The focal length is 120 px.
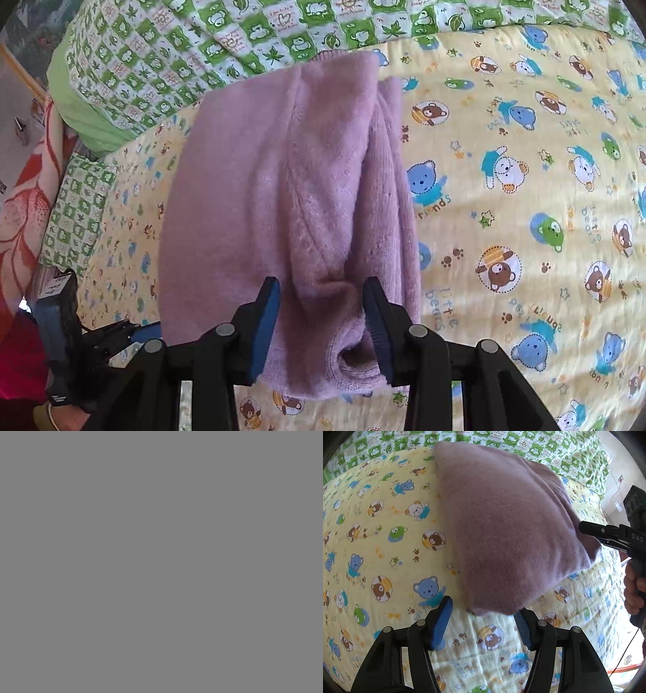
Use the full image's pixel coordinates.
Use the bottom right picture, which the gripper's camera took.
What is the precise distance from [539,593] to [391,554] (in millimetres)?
159

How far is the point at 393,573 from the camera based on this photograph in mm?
110

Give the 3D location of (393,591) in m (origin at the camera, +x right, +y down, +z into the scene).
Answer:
(-0.094, 0.029, 0.105)

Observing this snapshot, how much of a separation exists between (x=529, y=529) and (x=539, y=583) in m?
0.052

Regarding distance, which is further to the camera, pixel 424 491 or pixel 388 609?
pixel 424 491

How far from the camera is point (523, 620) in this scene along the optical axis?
8.1 cm

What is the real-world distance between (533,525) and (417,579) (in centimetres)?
13.2

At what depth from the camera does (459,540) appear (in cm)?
11.2

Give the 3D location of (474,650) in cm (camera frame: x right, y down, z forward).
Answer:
(-0.8, 9.1, 10.7)

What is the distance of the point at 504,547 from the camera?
0.103 meters

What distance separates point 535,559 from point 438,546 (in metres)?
0.103

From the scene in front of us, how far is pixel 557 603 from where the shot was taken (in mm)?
153

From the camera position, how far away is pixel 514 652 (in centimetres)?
12.1

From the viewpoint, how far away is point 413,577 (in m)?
0.117

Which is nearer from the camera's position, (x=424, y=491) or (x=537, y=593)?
(x=537, y=593)

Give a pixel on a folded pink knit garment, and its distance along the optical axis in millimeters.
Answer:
(504, 527), 107 millimeters

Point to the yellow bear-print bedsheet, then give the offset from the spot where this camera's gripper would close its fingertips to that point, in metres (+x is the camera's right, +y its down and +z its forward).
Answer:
[383,552], offset (-0.114, -0.049, -0.020)

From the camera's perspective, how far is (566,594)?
15.8 cm
